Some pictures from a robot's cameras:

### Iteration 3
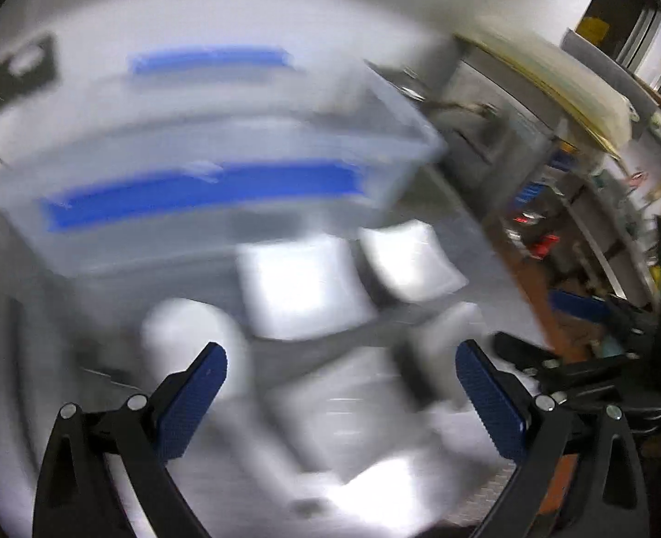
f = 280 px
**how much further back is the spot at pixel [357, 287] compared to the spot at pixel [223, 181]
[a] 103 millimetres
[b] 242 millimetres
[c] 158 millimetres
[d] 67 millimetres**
a

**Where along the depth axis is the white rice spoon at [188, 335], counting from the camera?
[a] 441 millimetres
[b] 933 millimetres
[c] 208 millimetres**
c


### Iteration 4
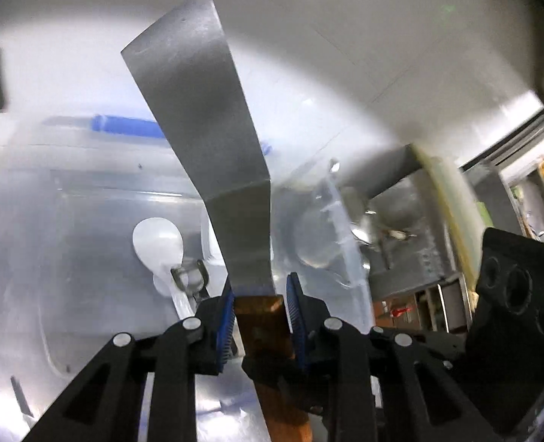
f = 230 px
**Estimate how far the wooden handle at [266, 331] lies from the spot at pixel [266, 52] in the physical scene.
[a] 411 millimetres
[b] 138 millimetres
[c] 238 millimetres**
c

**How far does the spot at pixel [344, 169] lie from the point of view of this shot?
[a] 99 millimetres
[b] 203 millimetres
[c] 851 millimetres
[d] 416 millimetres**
d

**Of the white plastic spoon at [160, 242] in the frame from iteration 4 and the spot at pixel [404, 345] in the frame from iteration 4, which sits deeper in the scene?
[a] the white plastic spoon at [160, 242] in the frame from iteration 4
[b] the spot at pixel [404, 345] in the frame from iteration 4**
a

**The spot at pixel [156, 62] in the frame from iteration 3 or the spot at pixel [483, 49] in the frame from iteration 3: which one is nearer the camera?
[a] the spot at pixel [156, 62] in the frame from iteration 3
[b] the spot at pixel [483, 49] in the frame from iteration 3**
a

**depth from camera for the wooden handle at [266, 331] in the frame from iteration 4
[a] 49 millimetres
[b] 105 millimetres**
b

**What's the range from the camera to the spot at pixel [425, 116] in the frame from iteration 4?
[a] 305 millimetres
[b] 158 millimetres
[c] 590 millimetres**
a

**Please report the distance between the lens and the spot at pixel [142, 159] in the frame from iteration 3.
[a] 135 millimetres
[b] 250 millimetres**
a

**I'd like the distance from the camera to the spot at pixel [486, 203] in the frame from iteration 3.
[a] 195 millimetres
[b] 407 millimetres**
b

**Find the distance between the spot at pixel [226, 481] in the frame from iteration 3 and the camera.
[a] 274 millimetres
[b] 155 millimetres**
b

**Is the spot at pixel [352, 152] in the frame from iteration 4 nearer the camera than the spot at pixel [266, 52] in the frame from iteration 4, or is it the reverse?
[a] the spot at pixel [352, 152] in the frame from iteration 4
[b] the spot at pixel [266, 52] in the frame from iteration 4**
b

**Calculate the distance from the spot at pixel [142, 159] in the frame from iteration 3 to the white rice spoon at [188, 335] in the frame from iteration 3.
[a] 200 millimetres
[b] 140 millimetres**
b

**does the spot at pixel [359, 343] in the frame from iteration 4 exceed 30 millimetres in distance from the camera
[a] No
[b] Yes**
b

